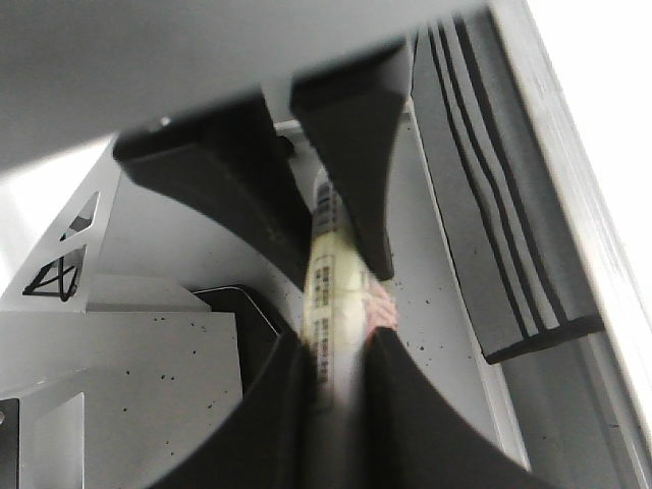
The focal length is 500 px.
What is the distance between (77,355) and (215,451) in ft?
1.756

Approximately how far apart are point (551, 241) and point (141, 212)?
3.347ft

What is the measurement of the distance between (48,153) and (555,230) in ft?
1.116

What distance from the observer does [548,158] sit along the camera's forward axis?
0.866 feet

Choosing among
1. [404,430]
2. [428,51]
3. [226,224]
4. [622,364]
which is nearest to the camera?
[404,430]

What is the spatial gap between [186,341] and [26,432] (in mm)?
353

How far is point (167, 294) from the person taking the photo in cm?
83.8

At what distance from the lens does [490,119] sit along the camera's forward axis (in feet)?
1.384

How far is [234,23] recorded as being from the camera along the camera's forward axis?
0.071 meters

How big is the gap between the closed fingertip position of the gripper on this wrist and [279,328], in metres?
0.893

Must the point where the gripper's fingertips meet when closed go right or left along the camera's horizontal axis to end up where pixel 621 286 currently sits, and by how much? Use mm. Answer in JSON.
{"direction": "right", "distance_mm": 135}

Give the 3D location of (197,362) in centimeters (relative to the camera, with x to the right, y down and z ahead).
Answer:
(-19.6, 18.9, 73.8)

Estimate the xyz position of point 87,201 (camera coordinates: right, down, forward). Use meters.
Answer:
(-0.219, -0.029, 0.453)

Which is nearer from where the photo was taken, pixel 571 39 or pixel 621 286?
pixel 621 286

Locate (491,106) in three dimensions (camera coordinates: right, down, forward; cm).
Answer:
(13.3, -10.5, 41.4)

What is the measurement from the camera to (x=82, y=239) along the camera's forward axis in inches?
18.82

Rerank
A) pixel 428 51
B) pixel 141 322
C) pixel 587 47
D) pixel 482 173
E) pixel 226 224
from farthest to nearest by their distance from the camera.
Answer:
pixel 141 322 > pixel 428 51 > pixel 482 173 > pixel 587 47 > pixel 226 224

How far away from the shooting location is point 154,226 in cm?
116.7

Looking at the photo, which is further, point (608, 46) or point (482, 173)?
point (482, 173)

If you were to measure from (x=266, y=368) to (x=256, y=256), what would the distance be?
1.044 m

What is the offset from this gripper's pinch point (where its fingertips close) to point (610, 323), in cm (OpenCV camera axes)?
(13.0, 1.0, 11.8)

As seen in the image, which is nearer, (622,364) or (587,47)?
(622,364)

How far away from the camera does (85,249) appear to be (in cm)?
49.4

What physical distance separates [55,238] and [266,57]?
0.440 metres

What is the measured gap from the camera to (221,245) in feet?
3.748

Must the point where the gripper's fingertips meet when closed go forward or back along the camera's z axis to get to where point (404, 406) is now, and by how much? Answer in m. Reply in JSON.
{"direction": "back", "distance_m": 0.036}

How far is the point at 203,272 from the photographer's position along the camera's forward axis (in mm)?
1122
